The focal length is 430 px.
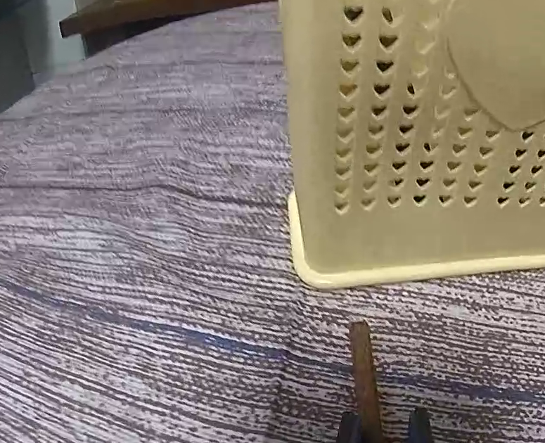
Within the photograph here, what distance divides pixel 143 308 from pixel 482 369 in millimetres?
129

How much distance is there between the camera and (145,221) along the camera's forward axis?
20.3 cm

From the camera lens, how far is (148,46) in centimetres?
40.8

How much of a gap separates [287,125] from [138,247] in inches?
4.49

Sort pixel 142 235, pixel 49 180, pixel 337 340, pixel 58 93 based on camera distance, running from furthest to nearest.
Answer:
1. pixel 58 93
2. pixel 49 180
3. pixel 142 235
4. pixel 337 340

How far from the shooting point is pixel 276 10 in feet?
1.510

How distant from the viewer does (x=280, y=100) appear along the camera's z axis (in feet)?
0.913

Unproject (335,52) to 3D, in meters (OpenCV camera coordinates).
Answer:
(0.013, -0.042, 0.101)

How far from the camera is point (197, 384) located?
139 millimetres

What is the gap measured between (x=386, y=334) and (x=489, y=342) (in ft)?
0.126

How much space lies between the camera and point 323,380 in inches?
5.29

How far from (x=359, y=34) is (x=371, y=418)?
0.109 m

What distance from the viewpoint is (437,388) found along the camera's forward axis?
0.412ft

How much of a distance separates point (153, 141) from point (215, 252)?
0.110 meters

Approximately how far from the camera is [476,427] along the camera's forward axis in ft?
0.373

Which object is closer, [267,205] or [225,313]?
[225,313]

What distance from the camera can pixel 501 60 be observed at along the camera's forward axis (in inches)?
3.84

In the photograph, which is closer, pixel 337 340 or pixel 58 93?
pixel 337 340

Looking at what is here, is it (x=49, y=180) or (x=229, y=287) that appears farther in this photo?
(x=49, y=180)

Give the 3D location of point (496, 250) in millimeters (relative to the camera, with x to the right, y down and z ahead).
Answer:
(88, 9, 155)

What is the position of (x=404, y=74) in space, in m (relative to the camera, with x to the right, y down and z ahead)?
(0.031, -0.039, 0.104)

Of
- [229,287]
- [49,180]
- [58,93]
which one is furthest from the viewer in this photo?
[58,93]

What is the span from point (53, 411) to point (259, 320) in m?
0.088
